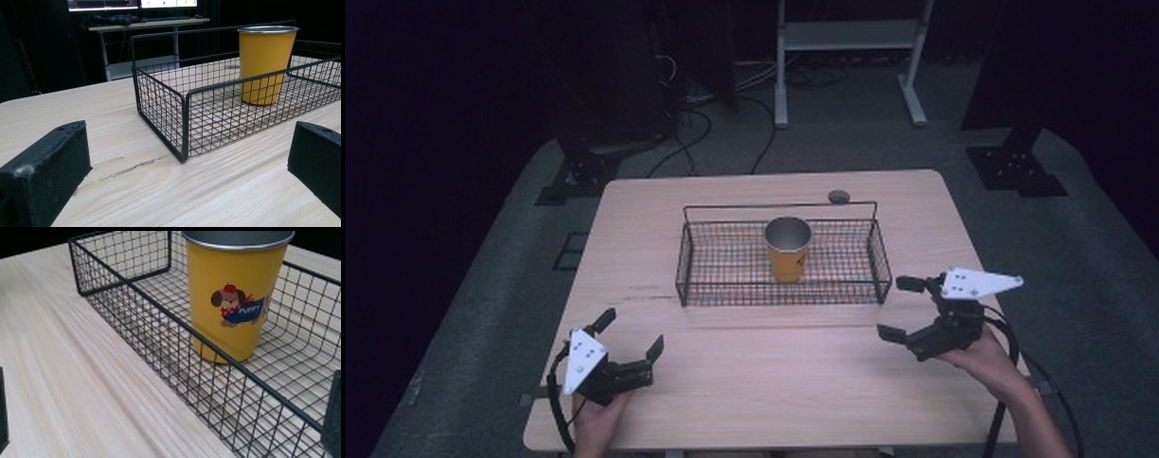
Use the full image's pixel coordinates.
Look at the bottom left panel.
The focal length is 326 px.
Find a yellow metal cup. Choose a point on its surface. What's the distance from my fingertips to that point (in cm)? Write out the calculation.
Where the fingertips would meet: pixel (156, 372), depth ≈ 11.2 cm
Yellow metal cup: pixel (237, 285), depth ≈ 24.2 cm
Ahead = object depth - fingertip depth = 24.2 - 11.2 = 13.0 cm
Right of the fingertips ≈ 7.0 cm
Down from the fingertips ≈ -5.7 cm
Distance = sqrt(ahead^2 + right^2 + down^2) = sqrt(13.0^2 + 7.0^2 + (-5.7)^2) = 15.8 cm
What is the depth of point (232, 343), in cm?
28.0
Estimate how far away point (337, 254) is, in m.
1.470
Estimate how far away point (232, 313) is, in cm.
25.9
